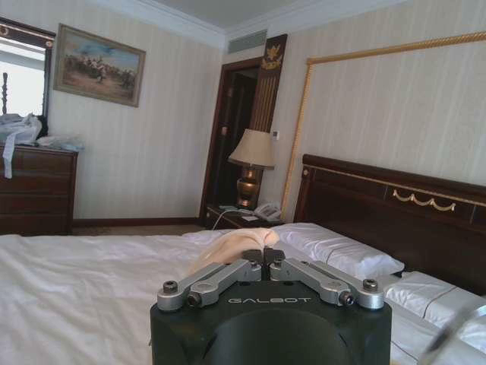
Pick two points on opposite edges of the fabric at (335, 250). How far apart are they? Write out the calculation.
Real size ≈ 77.5 cm
Opposite edges: (276, 226), (391, 273)
Apparent size = √((391 − 276)² + (273 − 226)²) = 124 px
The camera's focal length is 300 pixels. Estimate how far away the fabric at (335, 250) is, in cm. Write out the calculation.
Distance = focal length × real size / apparent size = 300 × 77.5 / 124 = 187.5 cm
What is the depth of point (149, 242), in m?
1.603
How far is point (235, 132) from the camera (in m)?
3.846
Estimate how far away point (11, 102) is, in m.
2.665
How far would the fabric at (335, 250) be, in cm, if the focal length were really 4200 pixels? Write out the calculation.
Distance = focal length × real size / apparent size = 4200 × 77.5 / 124 = 2625.0 cm
